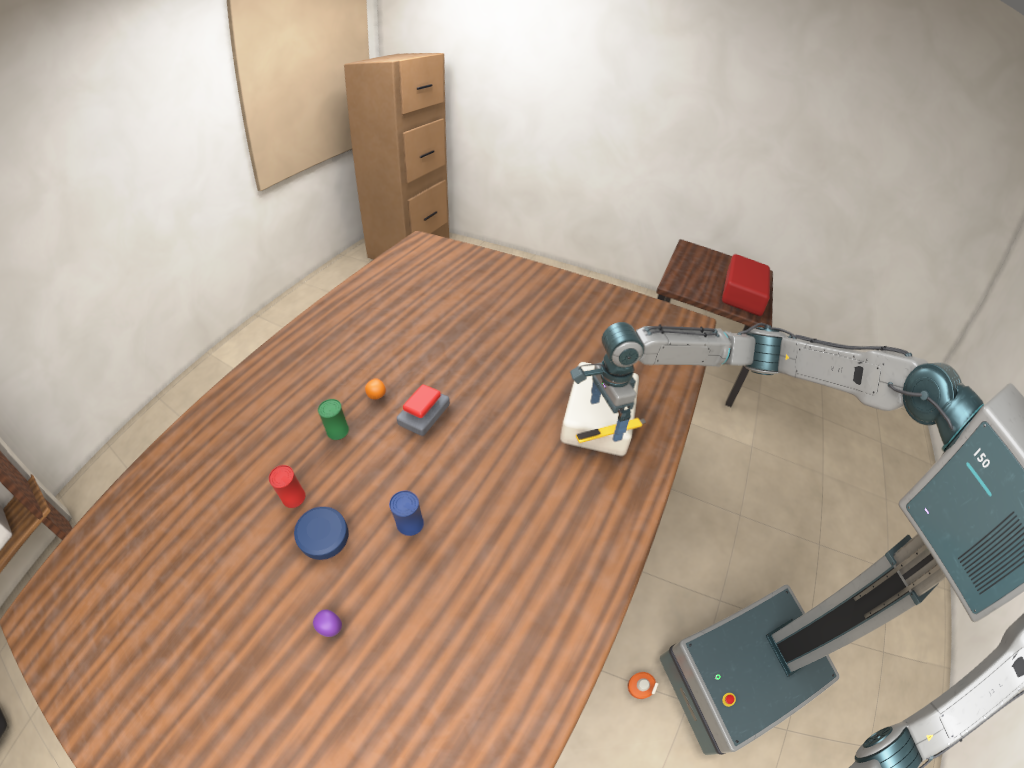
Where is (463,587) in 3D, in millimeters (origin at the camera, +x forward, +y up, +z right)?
(936, -437, -104)

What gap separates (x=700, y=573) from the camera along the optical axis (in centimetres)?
173.0

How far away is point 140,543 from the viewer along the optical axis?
2.987 ft

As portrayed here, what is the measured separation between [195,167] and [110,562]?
219.9cm

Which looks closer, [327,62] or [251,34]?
[251,34]

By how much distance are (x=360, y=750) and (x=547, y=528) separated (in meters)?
0.644

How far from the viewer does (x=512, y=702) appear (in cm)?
76.0

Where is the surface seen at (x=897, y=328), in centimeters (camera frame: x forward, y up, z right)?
(238.2, 37.4, 259.4)

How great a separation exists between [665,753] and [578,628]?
94.1 centimetres

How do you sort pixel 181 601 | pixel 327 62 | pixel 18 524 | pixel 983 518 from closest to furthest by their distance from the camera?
pixel 983 518, pixel 181 601, pixel 18 524, pixel 327 62

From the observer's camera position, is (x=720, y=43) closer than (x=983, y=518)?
No

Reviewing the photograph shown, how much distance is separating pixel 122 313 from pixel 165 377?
0.540m

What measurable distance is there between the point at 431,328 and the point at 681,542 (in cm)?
135.2

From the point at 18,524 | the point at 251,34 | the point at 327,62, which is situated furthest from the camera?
the point at 327,62

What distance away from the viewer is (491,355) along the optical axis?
146.7cm

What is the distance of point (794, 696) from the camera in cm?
111.3

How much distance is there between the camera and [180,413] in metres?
2.226

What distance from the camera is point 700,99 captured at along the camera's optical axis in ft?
7.266

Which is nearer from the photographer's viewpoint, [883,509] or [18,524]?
[18,524]

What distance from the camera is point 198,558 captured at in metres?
0.913

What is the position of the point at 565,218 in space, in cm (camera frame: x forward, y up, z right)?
(317.4, 117.9, 38.1)

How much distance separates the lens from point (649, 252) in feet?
9.966

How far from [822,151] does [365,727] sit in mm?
3165
